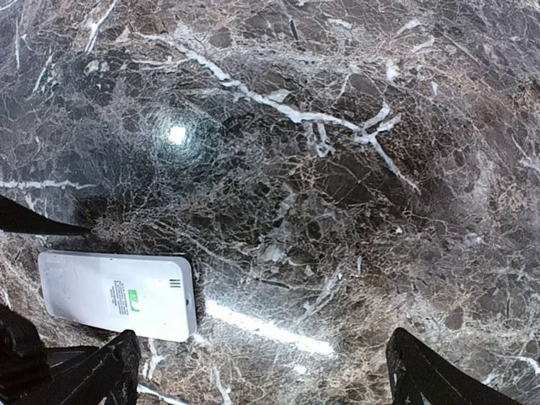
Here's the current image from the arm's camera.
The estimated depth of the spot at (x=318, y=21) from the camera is 164 millimetres.
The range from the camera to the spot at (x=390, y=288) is 162 millimetres.
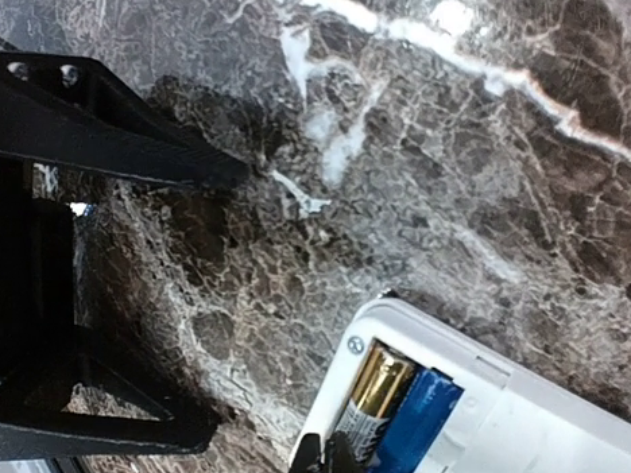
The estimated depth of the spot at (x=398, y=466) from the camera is 90 millimetres.
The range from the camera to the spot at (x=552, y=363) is 85 millimetres.
